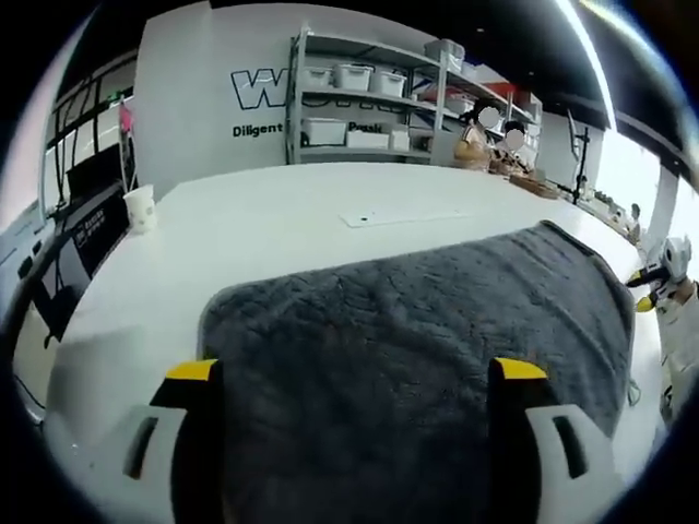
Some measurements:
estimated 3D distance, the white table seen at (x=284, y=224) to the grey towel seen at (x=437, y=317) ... 26.1 cm
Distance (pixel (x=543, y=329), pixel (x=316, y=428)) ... 23.0 cm
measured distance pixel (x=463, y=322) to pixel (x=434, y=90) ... 326.9 cm
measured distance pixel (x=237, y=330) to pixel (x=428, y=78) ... 349.1 cm
